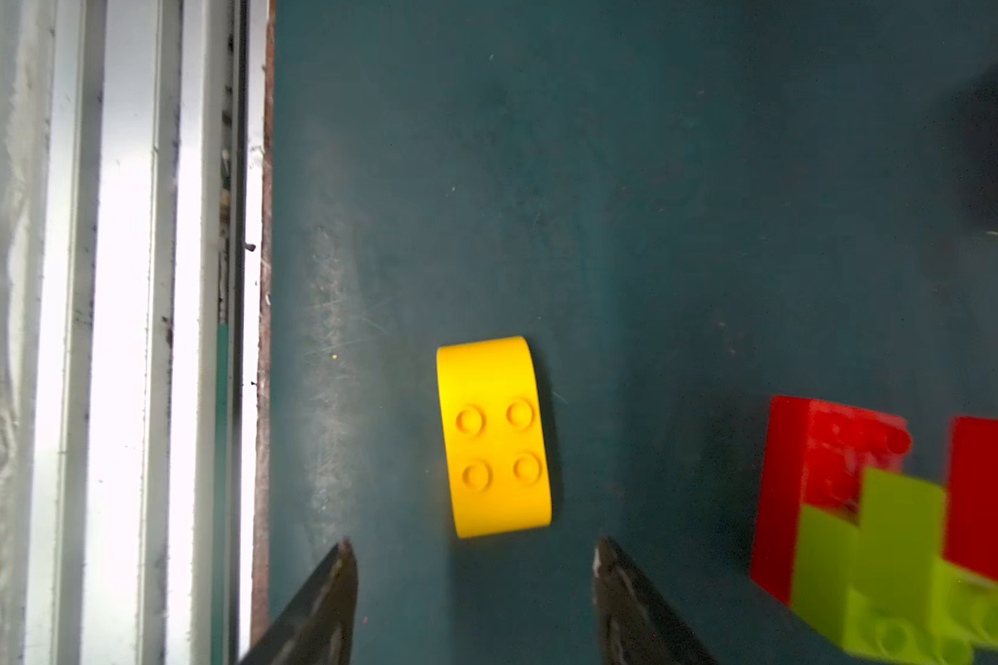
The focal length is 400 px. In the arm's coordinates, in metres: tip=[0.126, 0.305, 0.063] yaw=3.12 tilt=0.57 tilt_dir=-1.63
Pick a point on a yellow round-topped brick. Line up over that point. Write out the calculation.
Yellow round-topped brick: pixel (494, 436)
Spot straight below the gripper: (461, 517)
Gap right in the picture ≈ 0.011 m
Gap up in the picture ≈ 0.024 m
Picture right, in the arm's axes = (cos(yaw), sin(yaw)) = (cos(3.12), sin(3.12)) = (-1.000, 0.022)
Picture up, in the arm's axes = (-sin(yaw), cos(yaw)) = (-0.022, -1.000)
Move = gap right × picture right + gap up × picture up = 0.011 × (-1.000, 0.022) + 0.024 × (-0.022, -1.000) = (-0.012, -0.024) m
Target = tip + move = (0.126, 0.305) + (-0.012, -0.024) = (0.114, 0.281) m
Distance to move = √((-0.012)² + (-0.024)²) = 0.027 m
Lined up before the move (within 0.02 m)? 0.027 ≥ 0.02, so no
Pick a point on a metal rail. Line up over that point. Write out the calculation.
Metal rail: pixel (130, 358)
Spot straight below the gripper: (461, 517)
Gap right in the picture ≈ -0.126 m
Gap up in the picture ≈ 0.048 m
Picture right, in the arm's axes = (cos(yaw), sin(yaw)) = (cos(3.12), sin(3.12)) = (-1.000, 0.022)
Picture up, in the arm's axes = (-sin(yaw), cos(yaw)) = (-0.022, -1.000)
Move = gap right × picture right + gap up × picture up = -0.126 × (-1.000, 0.022) + 0.048 × (-0.022, -1.000) = (0.125, -0.051) m
Target = tip + move = (0.126, 0.305) + (0.125, -0.051) = (0.251, 0.254) m
Distance to move = √(0.125² + (-0.051)²) = 0.135 m
Lined up before the move (within 0.02 m)? 0.135 ≥ 0.02, so no
